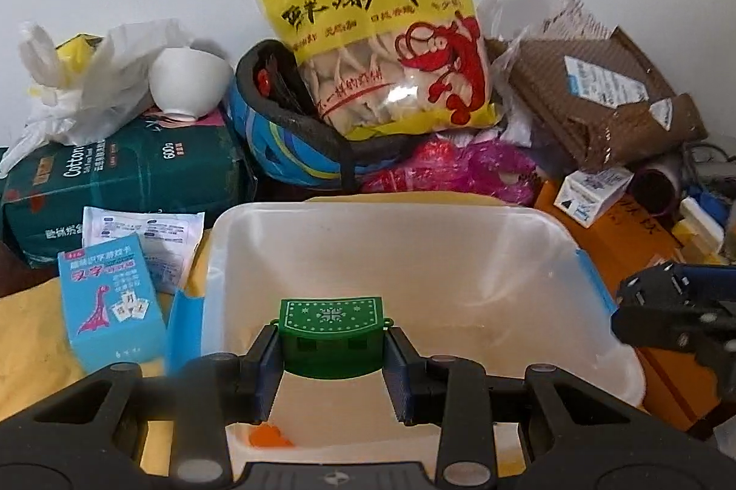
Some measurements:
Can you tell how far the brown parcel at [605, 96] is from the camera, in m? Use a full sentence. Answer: The camera sees the brown parcel at [605, 96] at a depth of 0.444m.
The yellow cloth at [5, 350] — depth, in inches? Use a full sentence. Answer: The estimated depth of the yellow cloth at [5, 350] from the camera is 11.8in.
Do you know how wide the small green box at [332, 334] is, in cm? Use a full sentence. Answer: A gripper closing on the small green box at [332, 334] needs an opening of about 3.2cm.
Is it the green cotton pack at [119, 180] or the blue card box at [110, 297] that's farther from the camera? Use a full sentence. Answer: Of the green cotton pack at [119, 180] and the blue card box at [110, 297], the one with the larger depth is the green cotton pack.
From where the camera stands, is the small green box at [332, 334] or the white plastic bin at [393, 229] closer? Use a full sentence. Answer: Of the small green box at [332, 334] and the white plastic bin at [393, 229], the lower depth value goes to the small green box.
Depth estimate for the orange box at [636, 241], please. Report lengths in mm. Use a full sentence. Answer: The orange box at [636, 241] appears at a camera distance of 405mm.
